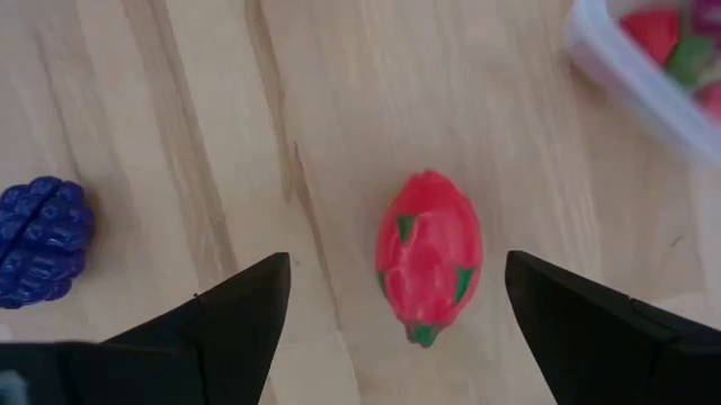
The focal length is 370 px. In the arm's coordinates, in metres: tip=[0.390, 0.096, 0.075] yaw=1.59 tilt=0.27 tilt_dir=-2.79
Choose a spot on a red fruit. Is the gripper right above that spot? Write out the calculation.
Red fruit: at (429, 255)
Where the gripper would land: (397, 239)
Offset right in the picture: about 0.013 m
Offset up in the picture: about -0.005 m
Picture right, in the arm's axes = (cos(yaw), sin(yaw)) = (cos(1.59), sin(1.59)) = (-0.019, 1.000)
Picture up, in the arm's axes = (-sin(yaw), cos(yaw)) = (-1.000, -0.019)
Move = offset right * picture right + offset up * picture up = 0.013 * (-0.019, 1.000) + (-0.005) * (-1.000, -0.019) = (0.005, 0.013) m
Goal = tip + move = (0.390, 0.096) + (0.005, 0.013) = (0.395, 0.109) m
Distance to move = sqrt(0.005^2 + 0.013^2) = 0.014 m
Lined up (within 0.02 m)? 0.014 < 0.02, so yes
